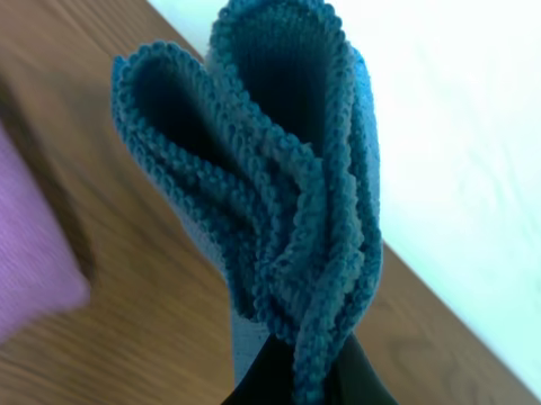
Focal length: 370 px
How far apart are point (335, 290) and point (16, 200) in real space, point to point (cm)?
18.8 centimetres

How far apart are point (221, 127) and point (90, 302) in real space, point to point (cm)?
20.3 centimetres

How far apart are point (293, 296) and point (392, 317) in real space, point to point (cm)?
40.0 centimetres

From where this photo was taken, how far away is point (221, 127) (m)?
0.079 metres

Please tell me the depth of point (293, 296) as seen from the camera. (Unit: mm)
71 millimetres

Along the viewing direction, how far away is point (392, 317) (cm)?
42.5 centimetres

